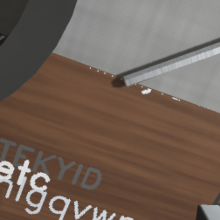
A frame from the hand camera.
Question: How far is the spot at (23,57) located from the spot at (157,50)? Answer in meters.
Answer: 0.070

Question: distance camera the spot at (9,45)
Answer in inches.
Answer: 3.7

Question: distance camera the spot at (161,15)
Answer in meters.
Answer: 0.147

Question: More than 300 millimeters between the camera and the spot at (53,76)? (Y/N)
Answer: N

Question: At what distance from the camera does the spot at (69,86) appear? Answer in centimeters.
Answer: 14.9

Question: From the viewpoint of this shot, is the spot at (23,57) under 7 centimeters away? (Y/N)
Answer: N

